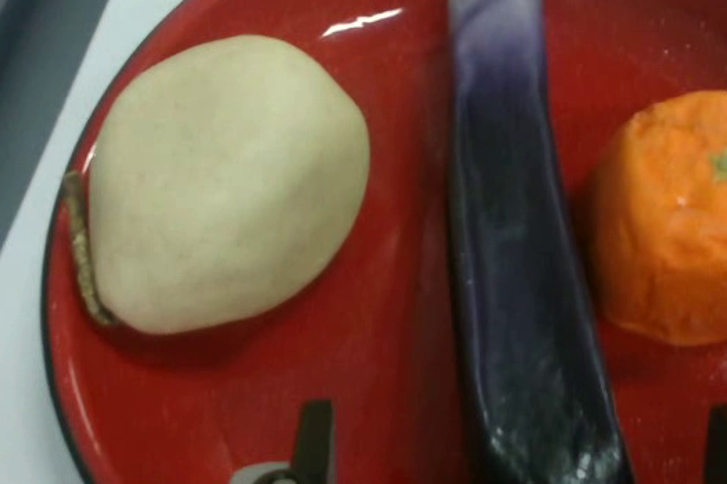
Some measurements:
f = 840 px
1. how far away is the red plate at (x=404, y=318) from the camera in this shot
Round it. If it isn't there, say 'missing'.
Around 26 cm.
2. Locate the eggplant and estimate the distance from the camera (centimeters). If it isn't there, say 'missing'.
(x=527, y=318), 21 cm
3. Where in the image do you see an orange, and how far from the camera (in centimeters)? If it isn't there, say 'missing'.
(x=698, y=217), 20 cm
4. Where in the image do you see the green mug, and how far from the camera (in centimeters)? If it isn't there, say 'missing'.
missing
